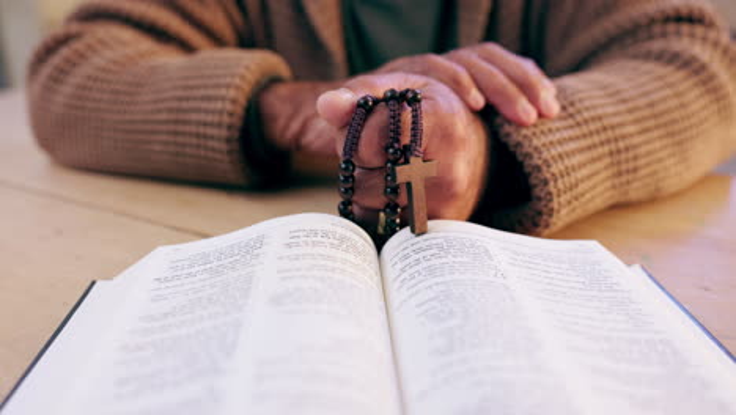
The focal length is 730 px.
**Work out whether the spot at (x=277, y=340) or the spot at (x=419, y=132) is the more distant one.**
the spot at (x=419, y=132)

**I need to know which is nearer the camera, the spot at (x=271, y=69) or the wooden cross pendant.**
the wooden cross pendant

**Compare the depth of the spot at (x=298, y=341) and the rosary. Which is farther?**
the rosary

